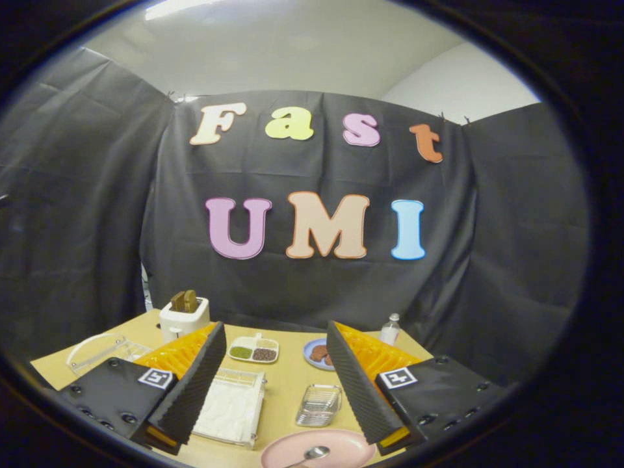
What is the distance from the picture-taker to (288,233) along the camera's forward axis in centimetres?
88.0

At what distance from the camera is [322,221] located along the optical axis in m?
0.889

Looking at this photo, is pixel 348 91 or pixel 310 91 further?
pixel 348 91

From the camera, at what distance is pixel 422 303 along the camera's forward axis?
2.960 ft

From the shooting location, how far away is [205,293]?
85.4 cm

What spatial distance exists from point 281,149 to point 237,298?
0.795 meters

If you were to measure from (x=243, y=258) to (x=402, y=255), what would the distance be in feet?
2.305

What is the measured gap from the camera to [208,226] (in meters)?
0.863

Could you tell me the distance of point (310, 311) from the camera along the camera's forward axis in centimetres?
88.1

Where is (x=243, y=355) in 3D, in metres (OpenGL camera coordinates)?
(-0.202, -0.441, -0.540)

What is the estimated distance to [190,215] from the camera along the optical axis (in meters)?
0.855

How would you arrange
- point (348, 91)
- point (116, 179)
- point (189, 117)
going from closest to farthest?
1. point (116, 179)
2. point (189, 117)
3. point (348, 91)

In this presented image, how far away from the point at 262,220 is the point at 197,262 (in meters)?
0.372

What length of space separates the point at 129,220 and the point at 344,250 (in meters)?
1.022

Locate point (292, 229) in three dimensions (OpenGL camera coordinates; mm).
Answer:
(-82, 20, -881)

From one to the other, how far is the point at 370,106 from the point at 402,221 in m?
0.718

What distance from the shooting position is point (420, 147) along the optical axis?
3.056 ft

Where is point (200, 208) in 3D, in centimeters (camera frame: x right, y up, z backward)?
(-49.8, 13.6, -86.3)

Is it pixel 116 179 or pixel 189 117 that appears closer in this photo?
pixel 116 179

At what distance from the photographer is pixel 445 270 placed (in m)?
0.916

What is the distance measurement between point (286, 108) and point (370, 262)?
0.948 metres

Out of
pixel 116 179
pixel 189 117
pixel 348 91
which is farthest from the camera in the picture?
pixel 348 91
